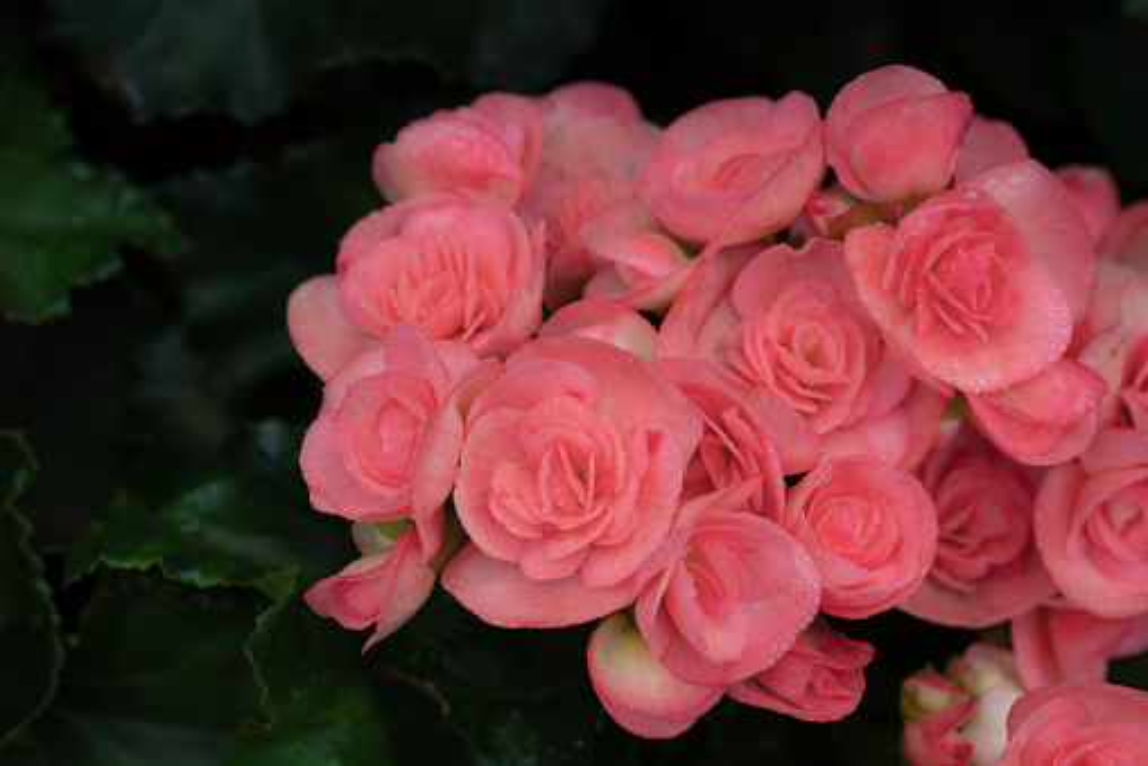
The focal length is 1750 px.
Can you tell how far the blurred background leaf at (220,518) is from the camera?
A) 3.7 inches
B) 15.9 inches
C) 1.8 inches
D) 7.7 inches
B
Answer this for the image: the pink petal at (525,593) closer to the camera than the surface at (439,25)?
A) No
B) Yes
B
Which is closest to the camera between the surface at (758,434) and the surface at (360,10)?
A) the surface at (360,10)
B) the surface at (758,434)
B
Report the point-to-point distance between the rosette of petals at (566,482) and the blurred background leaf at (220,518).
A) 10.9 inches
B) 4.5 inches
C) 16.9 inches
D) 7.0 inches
B
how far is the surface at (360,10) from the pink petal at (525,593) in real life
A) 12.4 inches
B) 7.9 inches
B
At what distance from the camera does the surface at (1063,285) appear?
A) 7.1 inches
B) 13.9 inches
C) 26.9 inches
B
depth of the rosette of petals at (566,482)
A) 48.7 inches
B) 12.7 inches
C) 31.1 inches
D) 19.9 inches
B
